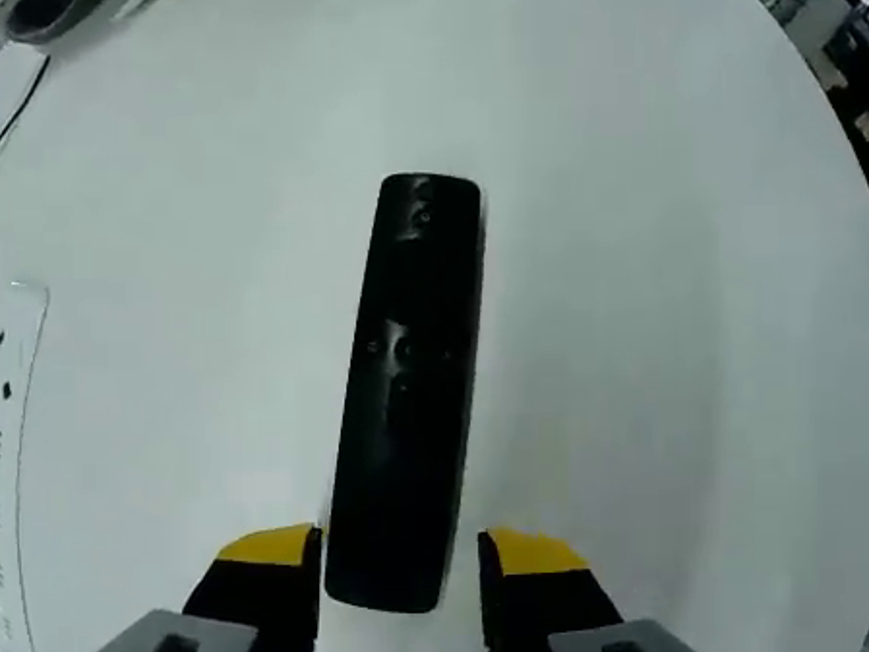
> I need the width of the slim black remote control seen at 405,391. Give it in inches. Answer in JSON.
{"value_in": 1.6}
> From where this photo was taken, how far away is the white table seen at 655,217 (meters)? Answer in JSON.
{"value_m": 0.153}
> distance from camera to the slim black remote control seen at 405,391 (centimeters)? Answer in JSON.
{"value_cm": 12.3}
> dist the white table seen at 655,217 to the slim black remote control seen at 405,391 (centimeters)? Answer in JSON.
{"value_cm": 13.3}
